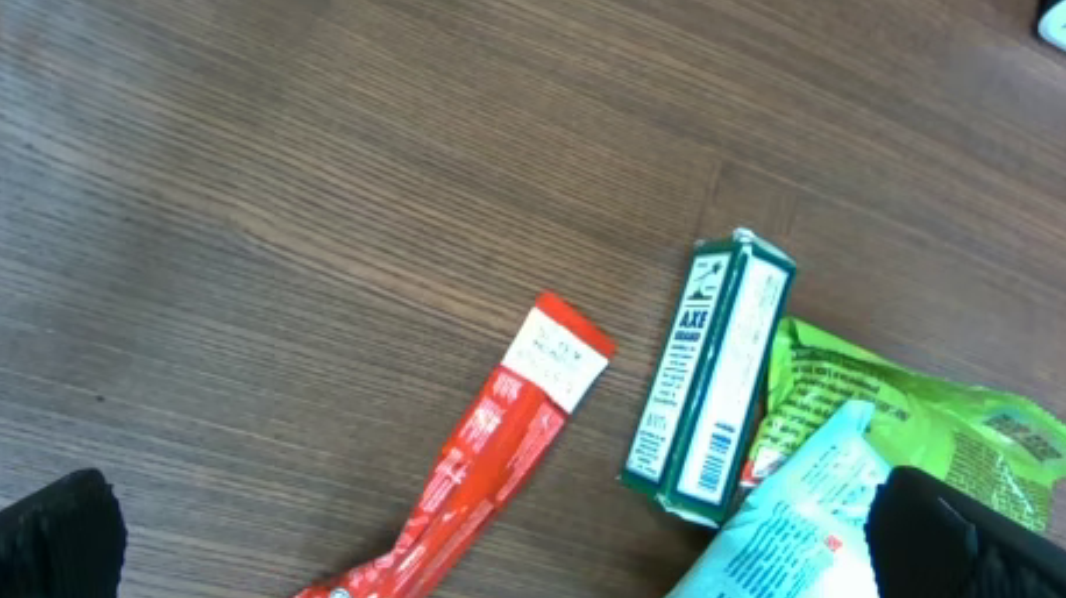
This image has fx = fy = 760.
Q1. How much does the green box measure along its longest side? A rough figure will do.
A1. It comes to about 4 inches.

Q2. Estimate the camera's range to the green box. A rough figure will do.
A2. I'd say 10 inches.

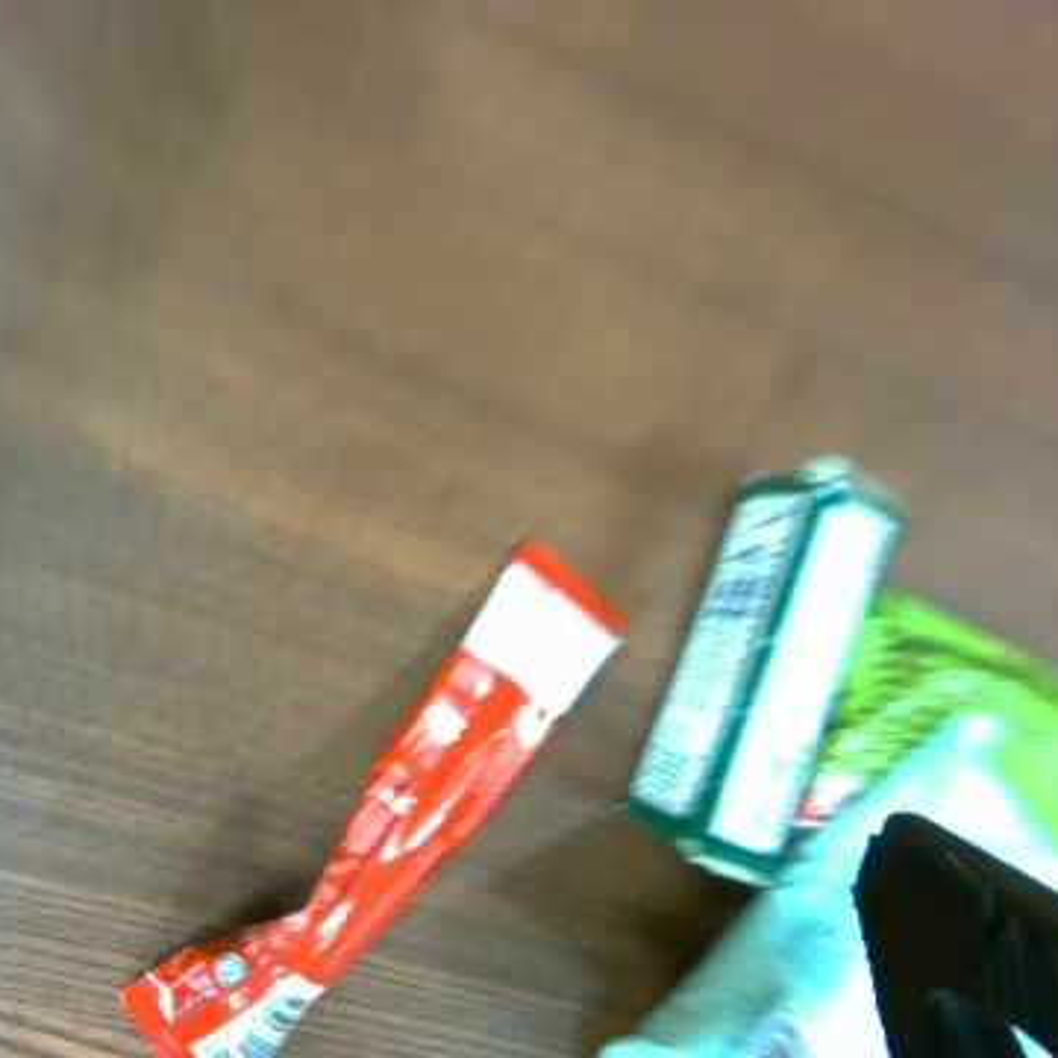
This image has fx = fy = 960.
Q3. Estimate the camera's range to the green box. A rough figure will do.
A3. I'd say 9 inches.

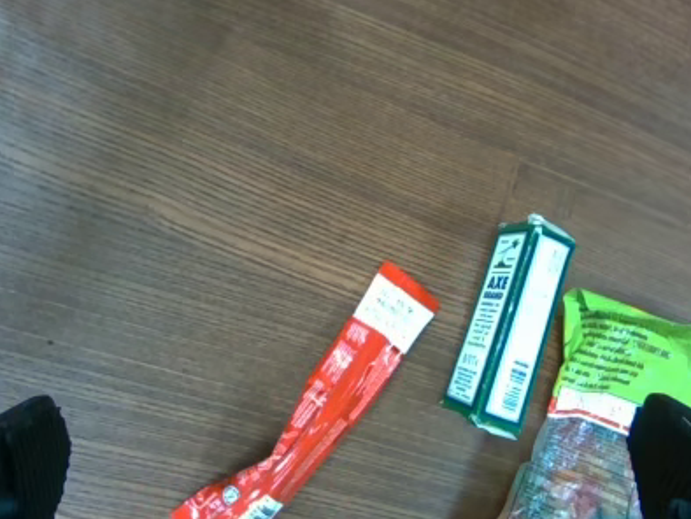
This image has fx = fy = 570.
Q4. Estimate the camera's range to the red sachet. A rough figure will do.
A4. I'd say 9 inches.

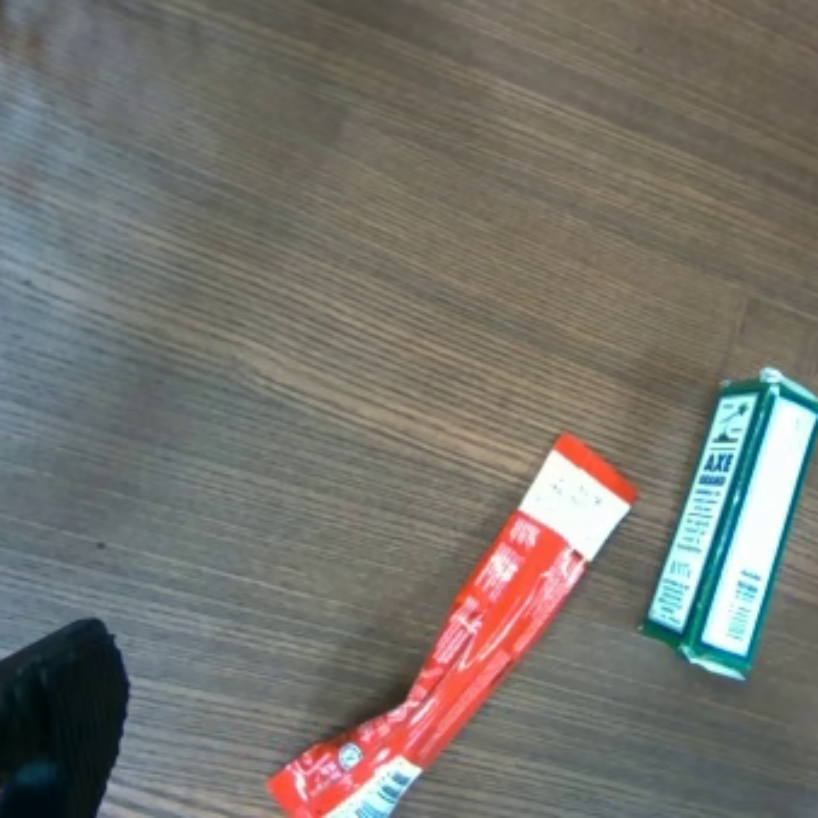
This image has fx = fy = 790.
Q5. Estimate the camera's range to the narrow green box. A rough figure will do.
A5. I'd say 10 inches.

